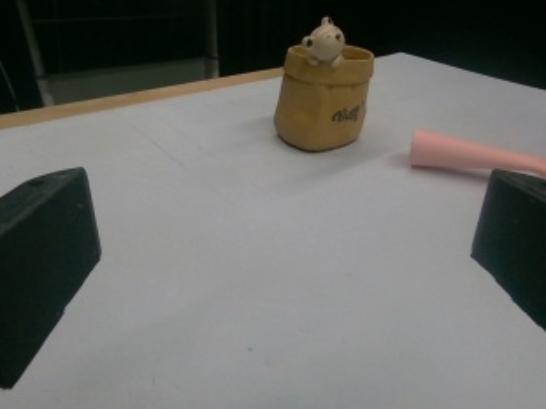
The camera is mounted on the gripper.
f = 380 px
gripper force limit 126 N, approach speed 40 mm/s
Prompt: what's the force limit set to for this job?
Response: The gripper force limit is 126 N.

Prompt: Is the point at pixel (466, 155) in front of the spot at pixel (255, 365), as seen from the camera? Write 1 for yes and 0 for no.
Response: 0

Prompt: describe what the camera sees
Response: A white table with a tan sack-shaped holder that has a small animal figure at its rim, a pink tapered object to the right, and dark gripper fingers at both sides of the frame.

Prompt: Am I right that the pouch at pixel (323, 95) is closer to the camera than the spot at pixel (130, 67), or not? Write 1 for yes and 0 for no.
Response: 1

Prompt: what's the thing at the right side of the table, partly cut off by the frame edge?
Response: It's a smooth pink tapered object, like a handle.

